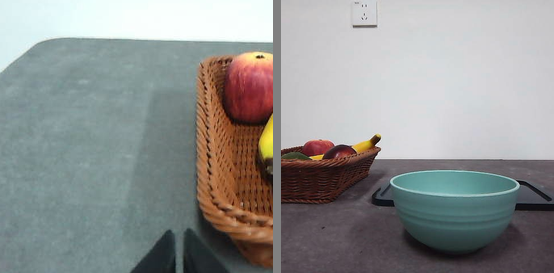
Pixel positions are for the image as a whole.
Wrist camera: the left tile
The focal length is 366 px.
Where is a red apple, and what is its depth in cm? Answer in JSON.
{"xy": [254, 86], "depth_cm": 37.5}
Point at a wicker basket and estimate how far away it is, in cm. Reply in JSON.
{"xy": [216, 185], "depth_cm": 23.6}
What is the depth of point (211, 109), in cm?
33.3
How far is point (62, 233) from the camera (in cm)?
28.4
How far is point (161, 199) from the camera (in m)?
0.319
